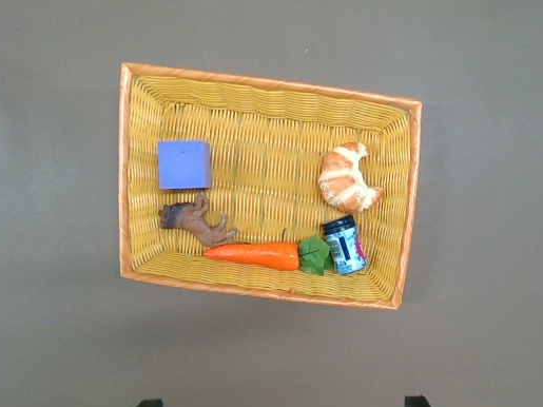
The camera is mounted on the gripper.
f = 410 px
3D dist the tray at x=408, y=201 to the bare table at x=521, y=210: 7.6 inches
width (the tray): 15.6 inches
